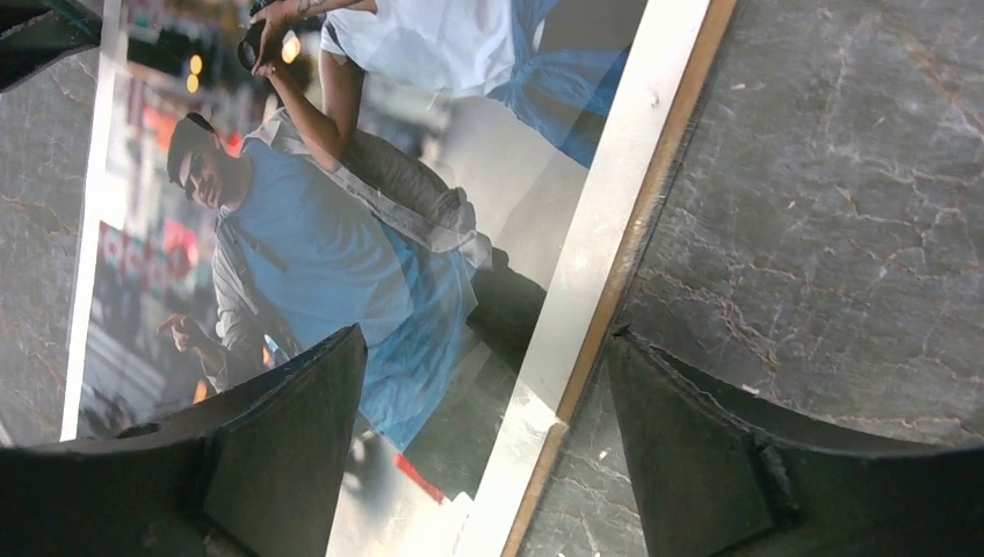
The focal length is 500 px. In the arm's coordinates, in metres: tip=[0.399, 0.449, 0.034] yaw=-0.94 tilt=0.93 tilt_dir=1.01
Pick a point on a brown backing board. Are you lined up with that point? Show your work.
Brown backing board: at (641, 226)
Spot straight below the gripper: (511, 328)
Error right in the image ≈ 0.041 m
Error up in the image ≈ 0.032 m
Image right, in the arm's axes = (cos(yaw), sin(yaw)) = (cos(-0.94), sin(-0.94)) = (0.590, -0.808)
Image up, in the arm's axes = (-sin(yaw), cos(yaw)) = (0.808, 0.590)
Move = error right × image right + error up × image up = 0.041 × (0.590, -0.808) + 0.032 × (0.808, 0.590) = (0.050, -0.014) m
Goal = tip + move = (0.399, 0.449) + (0.050, -0.014) = (0.449, 0.435) m
Distance to move = √(0.050² + (-0.014)²) = 0.052 m
Lined up (within 0.02 m)? 0.052 ≥ 0.02, so no
